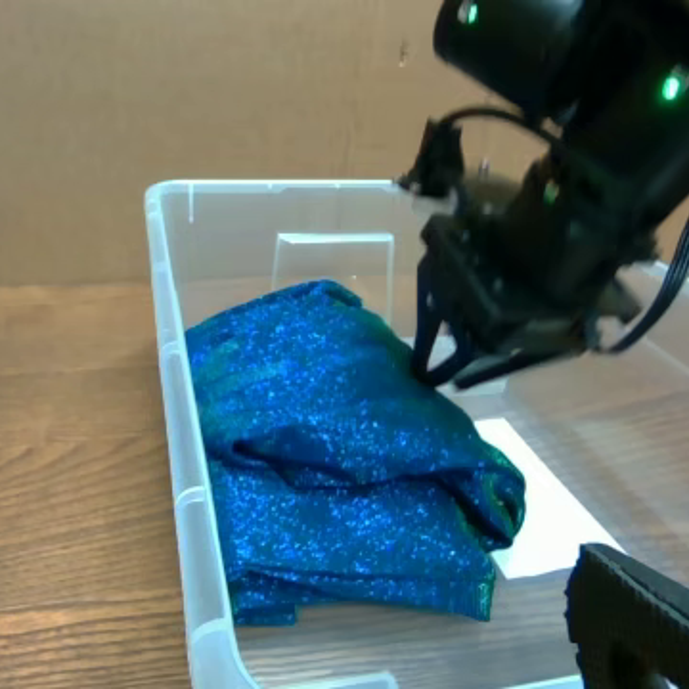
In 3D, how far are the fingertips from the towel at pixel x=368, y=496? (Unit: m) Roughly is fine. Around 0.20 m to the towel at pixel x=368, y=496.
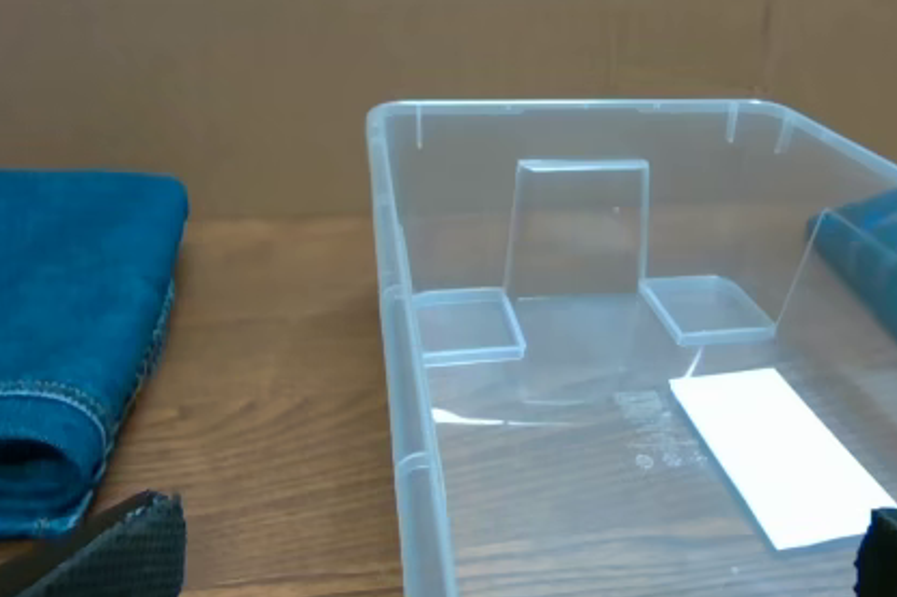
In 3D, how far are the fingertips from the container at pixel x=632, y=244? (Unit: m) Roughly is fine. Around 0.40 m to the container at pixel x=632, y=244.
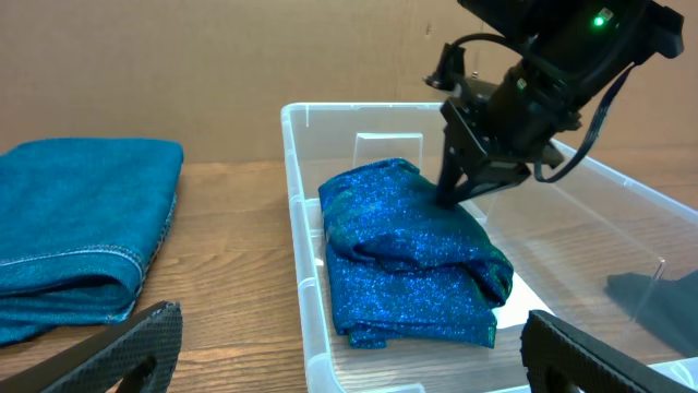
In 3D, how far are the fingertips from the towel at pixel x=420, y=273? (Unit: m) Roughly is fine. Around 0.21 m to the towel at pixel x=420, y=273.
